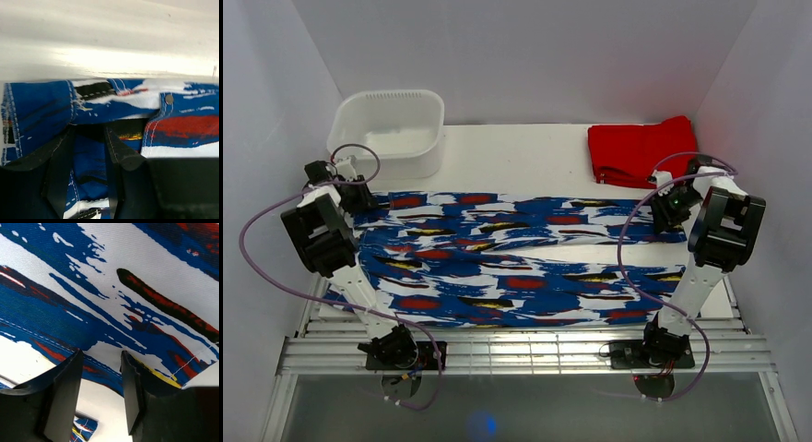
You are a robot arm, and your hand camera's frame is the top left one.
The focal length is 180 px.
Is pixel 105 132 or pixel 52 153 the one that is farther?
pixel 105 132

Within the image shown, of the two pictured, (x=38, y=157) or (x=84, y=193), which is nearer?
(x=38, y=157)

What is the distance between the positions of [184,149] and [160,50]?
9.9 centimetres

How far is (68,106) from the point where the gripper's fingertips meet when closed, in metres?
0.033

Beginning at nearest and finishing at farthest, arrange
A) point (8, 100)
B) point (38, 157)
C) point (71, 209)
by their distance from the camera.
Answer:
1. point (38, 157)
2. point (8, 100)
3. point (71, 209)

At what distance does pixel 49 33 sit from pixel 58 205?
4.39 inches

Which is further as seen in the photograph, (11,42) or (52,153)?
(11,42)

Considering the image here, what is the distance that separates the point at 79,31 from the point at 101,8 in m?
0.024

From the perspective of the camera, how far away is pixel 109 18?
0.138m

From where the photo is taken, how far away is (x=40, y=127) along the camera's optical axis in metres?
0.123

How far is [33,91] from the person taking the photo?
11.8 centimetres

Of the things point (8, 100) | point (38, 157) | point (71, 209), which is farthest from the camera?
point (71, 209)

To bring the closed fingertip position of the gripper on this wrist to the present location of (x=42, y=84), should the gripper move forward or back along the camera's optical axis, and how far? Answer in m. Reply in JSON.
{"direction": "back", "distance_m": 0.027}

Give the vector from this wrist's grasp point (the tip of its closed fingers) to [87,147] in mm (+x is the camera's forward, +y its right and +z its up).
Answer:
(0, -1, -14)

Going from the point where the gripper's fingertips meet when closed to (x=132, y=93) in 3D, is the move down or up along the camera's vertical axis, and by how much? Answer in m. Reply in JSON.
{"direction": "up", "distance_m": 0.031}

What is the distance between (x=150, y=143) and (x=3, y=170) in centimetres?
14.1

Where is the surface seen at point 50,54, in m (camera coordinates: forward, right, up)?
(0.129, -0.044, 0.041)

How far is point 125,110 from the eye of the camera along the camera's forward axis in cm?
14.3

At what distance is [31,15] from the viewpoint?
4.69 inches

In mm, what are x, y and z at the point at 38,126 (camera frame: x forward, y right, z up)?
(122, -50, -12)

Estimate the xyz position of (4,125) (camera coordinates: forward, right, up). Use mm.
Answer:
(122, -75, -12)

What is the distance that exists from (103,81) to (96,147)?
56 mm

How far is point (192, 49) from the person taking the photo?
0.169 metres

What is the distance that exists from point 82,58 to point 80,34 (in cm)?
1.8

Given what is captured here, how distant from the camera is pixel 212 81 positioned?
0.186 metres

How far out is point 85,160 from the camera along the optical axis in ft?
0.495

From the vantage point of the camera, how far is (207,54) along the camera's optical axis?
0.576ft
